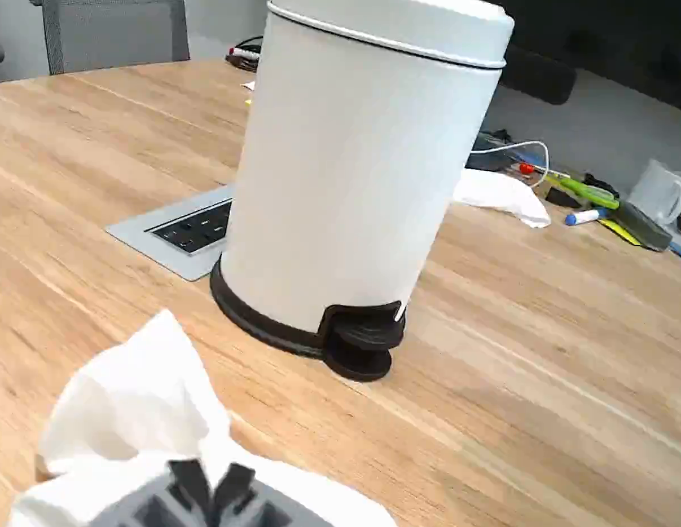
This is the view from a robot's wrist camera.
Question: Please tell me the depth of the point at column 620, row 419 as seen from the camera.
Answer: 50 cm

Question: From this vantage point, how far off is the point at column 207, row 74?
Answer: 120 cm

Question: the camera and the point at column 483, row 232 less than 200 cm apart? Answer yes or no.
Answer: yes

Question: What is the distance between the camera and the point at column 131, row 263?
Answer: 49 cm

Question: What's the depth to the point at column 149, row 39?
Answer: 124 cm

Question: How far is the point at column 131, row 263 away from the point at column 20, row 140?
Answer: 32 cm

